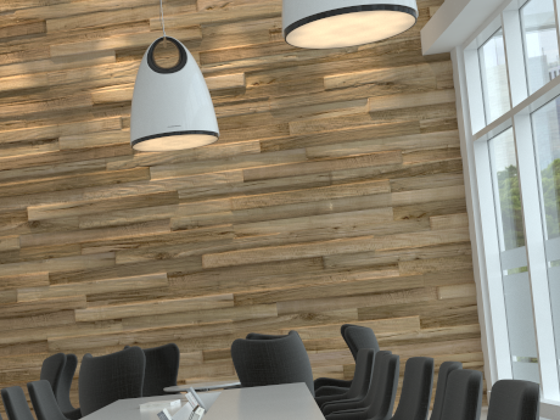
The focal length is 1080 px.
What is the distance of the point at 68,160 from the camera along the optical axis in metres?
13.6

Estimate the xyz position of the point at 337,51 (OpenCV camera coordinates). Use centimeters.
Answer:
(69, -192, 1362)

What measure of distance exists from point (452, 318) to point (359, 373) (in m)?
5.22

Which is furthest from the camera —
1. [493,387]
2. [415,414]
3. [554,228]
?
[554,228]

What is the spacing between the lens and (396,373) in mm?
6262

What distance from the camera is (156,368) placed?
1177cm

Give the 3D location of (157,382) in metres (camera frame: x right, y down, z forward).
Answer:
(-1.34, 1.90, 11.73)

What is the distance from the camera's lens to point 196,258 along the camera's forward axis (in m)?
13.4

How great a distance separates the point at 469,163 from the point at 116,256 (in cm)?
441

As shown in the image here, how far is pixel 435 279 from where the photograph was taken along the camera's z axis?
13312 millimetres

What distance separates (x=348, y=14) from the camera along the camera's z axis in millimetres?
6907

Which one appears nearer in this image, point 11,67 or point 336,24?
point 336,24

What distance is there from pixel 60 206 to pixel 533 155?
5720mm

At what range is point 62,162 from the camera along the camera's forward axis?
13556 mm

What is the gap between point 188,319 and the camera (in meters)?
13.3

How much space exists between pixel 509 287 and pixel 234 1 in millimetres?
4831

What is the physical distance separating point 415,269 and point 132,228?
3.53 metres

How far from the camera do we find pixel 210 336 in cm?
1330

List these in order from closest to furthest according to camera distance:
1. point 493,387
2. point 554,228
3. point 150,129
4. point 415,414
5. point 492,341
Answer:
point 493,387
point 415,414
point 150,129
point 554,228
point 492,341

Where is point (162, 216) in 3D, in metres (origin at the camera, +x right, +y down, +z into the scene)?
(-1.47, 0.07, 13.48)

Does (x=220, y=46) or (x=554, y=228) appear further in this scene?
(x=220, y=46)

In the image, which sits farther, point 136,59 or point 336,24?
point 136,59

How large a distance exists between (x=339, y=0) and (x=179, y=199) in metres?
6.91
